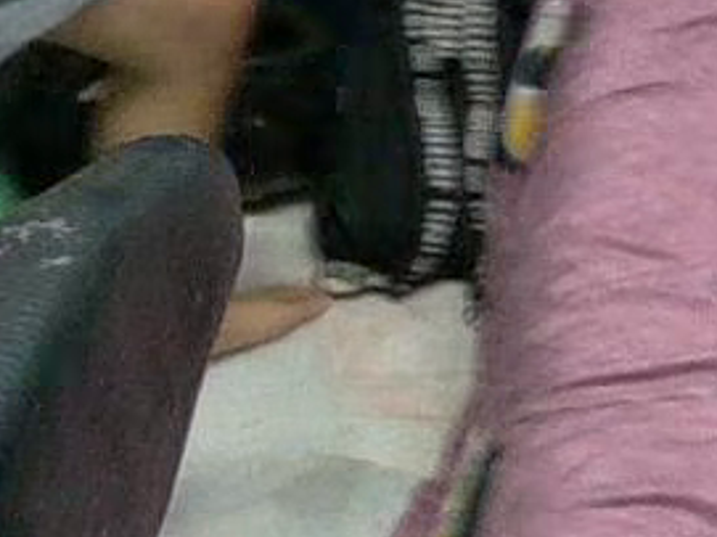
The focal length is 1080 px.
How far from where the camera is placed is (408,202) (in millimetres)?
1153

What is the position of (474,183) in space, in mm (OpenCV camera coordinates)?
(125, -91, 1147)

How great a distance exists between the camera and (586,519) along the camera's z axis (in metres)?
0.482

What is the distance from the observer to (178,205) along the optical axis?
0.294 feet

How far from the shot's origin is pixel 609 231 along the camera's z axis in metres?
0.627

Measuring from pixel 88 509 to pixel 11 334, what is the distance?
1.3cm

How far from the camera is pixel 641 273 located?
593 millimetres

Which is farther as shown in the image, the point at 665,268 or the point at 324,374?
the point at 324,374

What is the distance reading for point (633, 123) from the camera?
71.2 cm

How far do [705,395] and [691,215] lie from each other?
0.149m

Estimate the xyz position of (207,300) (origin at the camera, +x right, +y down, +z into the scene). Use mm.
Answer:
(-13, 3, 100)

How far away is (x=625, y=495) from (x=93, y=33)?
52.2 cm

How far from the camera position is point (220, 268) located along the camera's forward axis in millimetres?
104

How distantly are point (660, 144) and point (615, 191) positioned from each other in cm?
6.2

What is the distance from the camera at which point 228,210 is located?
4.17 inches

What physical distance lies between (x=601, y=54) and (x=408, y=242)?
0.437 m

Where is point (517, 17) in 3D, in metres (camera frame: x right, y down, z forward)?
(0.159, -0.254, 1.057)

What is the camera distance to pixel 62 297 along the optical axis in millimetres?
71

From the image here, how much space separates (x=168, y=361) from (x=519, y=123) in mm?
932
